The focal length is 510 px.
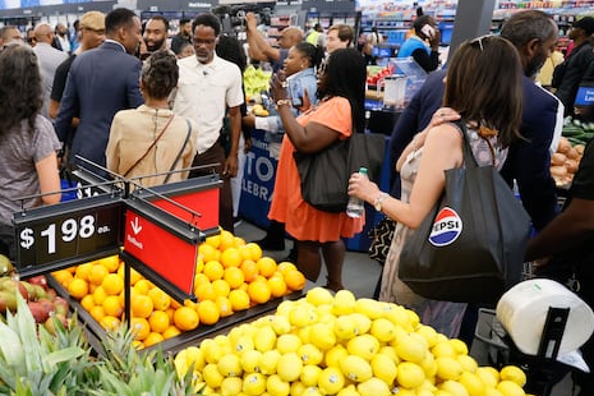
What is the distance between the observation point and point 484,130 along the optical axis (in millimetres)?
1846

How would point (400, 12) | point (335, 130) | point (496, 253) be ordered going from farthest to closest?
1. point (400, 12)
2. point (335, 130)
3. point (496, 253)

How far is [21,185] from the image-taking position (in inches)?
95.6

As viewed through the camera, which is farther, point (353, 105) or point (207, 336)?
point (353, 105)

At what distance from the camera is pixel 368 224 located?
464cm

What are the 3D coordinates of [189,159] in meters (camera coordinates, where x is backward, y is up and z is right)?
(-2.76, 0.21, -0.59)

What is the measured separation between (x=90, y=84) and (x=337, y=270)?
198 centimetres

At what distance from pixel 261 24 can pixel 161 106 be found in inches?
389

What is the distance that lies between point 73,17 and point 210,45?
42.5 ft

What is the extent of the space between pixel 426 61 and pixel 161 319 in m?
4.51

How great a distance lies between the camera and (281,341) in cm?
144

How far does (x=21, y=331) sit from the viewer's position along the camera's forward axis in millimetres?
1118

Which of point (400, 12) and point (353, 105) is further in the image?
point (400, 12)

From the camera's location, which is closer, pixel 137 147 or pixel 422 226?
pixel 422 226

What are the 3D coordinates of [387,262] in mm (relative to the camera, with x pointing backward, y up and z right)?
(-2238, -286, 402)

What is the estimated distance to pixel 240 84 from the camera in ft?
12.8

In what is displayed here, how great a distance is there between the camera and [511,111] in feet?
6.12

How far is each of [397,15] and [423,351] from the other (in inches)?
563

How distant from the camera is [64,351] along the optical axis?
109cm

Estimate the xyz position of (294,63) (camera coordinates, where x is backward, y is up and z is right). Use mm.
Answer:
(-3672, 972, -19)

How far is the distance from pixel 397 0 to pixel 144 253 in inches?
957

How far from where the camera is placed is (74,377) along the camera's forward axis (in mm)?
1127

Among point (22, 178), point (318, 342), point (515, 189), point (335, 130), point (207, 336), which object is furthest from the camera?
point (515, 189)
